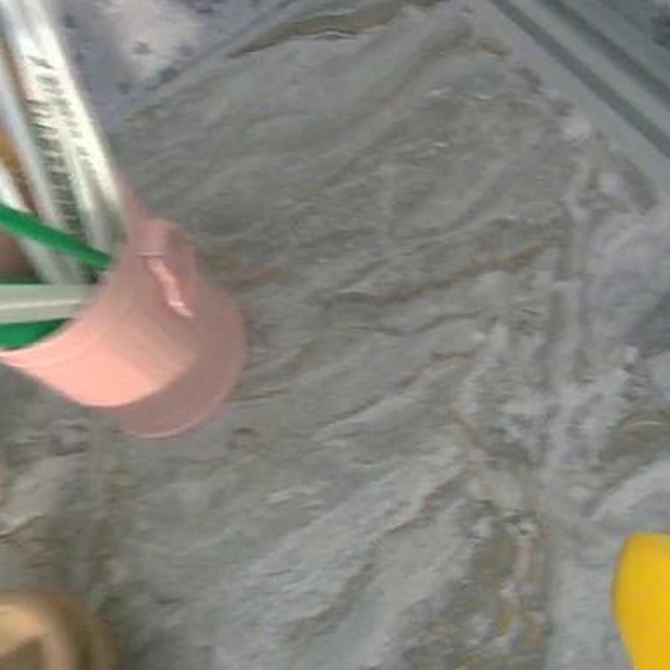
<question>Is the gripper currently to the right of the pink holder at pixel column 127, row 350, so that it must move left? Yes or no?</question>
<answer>Yes.</answer>
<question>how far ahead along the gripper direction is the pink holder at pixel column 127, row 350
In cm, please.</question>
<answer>The pink holder at pixel column 127, row 350 is 17.8 cm ahead.</answer>
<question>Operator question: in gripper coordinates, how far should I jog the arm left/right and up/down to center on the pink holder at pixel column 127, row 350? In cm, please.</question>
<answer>It's 6.2 cm to the left and 6.1 cm down in the gripper's frame.</answer>
